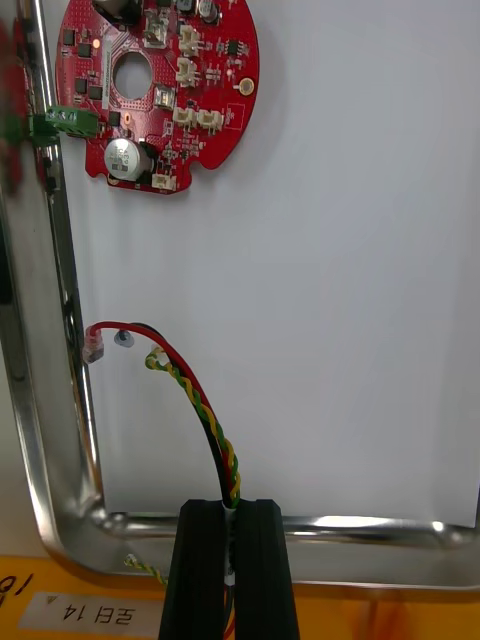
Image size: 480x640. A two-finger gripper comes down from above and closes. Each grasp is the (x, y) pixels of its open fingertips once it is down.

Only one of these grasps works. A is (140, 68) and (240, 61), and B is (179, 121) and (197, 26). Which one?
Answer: A

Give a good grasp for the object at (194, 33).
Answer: [[151, 69], [229, 56]]

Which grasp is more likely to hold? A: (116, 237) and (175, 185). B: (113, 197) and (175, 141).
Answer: B

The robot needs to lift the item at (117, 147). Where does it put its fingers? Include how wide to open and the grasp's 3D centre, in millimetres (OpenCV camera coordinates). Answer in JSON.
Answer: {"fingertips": [[145, 214], [147, 116]], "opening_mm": 40, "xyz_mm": [-36, -65, 167]}

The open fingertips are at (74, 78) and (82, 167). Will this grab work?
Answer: Yes

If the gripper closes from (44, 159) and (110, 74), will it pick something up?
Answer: No

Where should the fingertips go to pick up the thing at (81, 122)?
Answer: [[77, 83], [79, 161]]

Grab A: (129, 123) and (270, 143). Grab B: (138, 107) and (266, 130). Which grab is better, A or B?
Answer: B

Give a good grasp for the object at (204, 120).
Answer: [[129, 111], [276, 127]]

